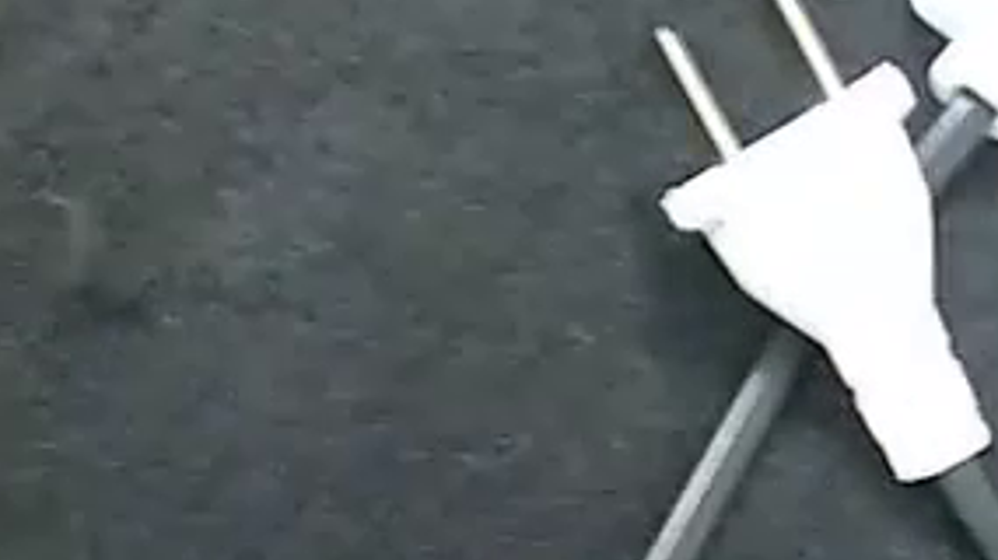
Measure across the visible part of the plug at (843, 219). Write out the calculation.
Actual size ≈ 2.1 cm
Opposite edges: (754, 298), (917, 155)
Apparent size = √((917 - 754)² + (298 - 155)²) = 217 px
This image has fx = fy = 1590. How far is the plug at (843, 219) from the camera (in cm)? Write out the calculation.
Depth = focal length × actual size / apparent size = 1590 × 2.1 / 217 = 15.4 cm
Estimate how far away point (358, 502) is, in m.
0.166
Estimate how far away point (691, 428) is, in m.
0.168
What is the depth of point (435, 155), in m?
0.172
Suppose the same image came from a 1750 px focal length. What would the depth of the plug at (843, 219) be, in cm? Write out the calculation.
Depth = focal length × actual size / apparent size = 1750 × 2.1 / 217 = 16.9 cm
